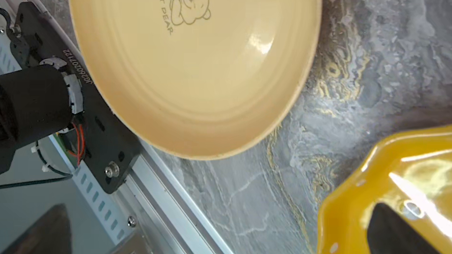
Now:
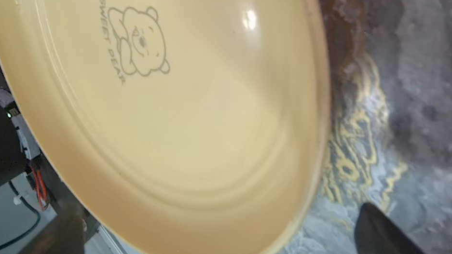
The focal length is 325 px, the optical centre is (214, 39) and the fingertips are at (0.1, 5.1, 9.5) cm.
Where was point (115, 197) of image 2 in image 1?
[156, 123]
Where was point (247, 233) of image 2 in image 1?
[263, 119]
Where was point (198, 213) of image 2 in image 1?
[224, 123]
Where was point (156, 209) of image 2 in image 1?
[189, 129]
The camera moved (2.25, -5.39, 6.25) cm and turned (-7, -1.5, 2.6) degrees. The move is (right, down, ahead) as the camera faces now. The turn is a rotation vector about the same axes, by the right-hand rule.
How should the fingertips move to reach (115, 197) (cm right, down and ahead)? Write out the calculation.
Same point in image 1: (156, 123)
Lens distortion: small
With the camera's turn undone = (156, 123) rotated by (7, 1.5, -2.6) degrees = (169, 84)
Shift in y = 84 - 197 = -113 px
Pixels from centre = 84 - 39 = 45 px
Depth = (focal length × move down - pixels from centre × move ahead) / shift = (325 × (-5.39) - 45 × 6.25) / (-113) = (-1751.75 - 281.25) / (-113) = -2033 / (-113) = 18.0 cm
Right of the camera ≈ -5.5 cm
Down from the camera ≈ 8.2 cm
From the fingertips = (right, down, depth) - fingertips = (-5.5, 8.2, 18.0) - (0.1, 5.1, 9.5) = (-5.6, 3.1, 8.5) cm
Would closing now pinch that exact spot? no
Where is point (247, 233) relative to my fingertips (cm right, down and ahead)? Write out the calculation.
Same point in image 1: (263, 119)
Lens distortion: small
With the camera's turn undone = (263, 119) rotated by (7, 1.5, -2.6) degrees = (273, 76)
Shift in y = 76 - 233 = -157 px
Pixels from centre = 76 - 39 = 37 px
Depth = (focal length × move down - pixels from centre × move ahead) / shift = (325 × (-5.39) - 37 × 6.25) / (-157) = (-1751.75 - 231.25) / (-157) = -1983 / (-157) = 12.6 cm
Right of the camera ≈ 1.3 cm
Down from the camera ≈ 7.0 cm
From the fingertips = (right, down, depth) - fingertips = (1.3, 7.0, 12.6) - (0.1, 5.1, 9.5) = (1.2, 1.9, 3.1) cm
Would closing now pinch that exact spot? no
